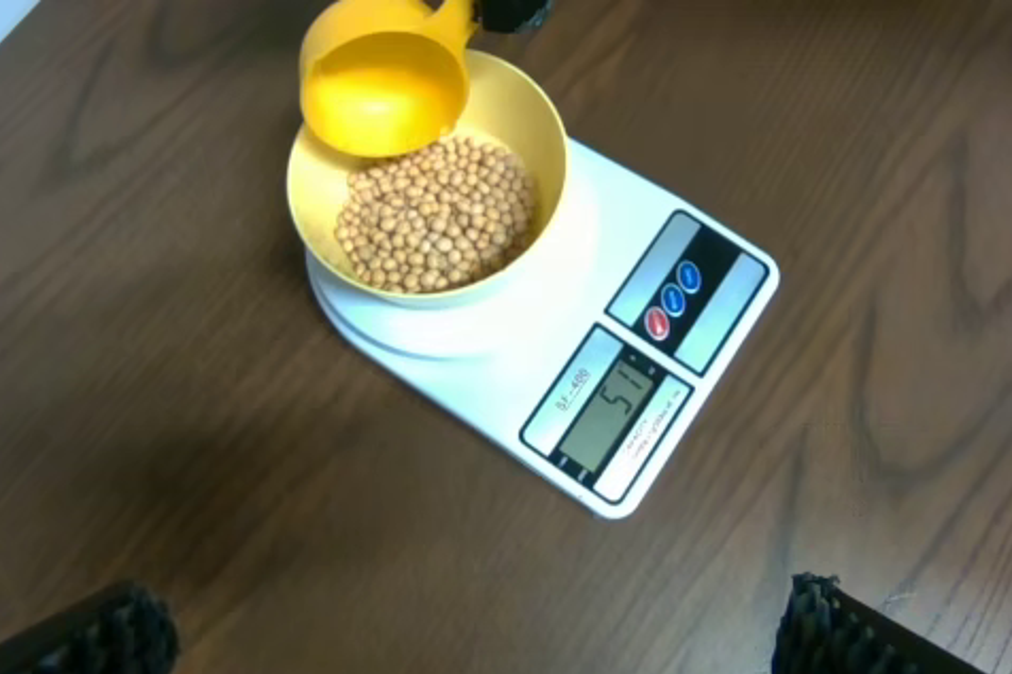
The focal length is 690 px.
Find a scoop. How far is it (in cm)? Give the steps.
Location: (381, 54)
Opposite edges: (300, 78), (468, 78)
Apparent size = 468 - 300 = 168 px
Actual size ~ 6.3 cm
Depth = focal length * actual size / apparent size = 690 * 6.3 / 168 = 25.9 cm
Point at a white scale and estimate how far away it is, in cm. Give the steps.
Location: (575, 364)
Opposite edges: (453, 412), (618, 165)
Apparent size = sqrt((618 - 453)**2 + (412 - 165)**2) = 297 px
Actual size ~ 15.0 cm
Depth = focal length * actual size / apparent size = 690 * 15.0 / 297 = 34.8 cm
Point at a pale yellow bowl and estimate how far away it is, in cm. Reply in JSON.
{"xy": [509, 115], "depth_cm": 31.5}
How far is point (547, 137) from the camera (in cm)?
29.8
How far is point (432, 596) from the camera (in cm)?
31.3
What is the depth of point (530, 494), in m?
0.323
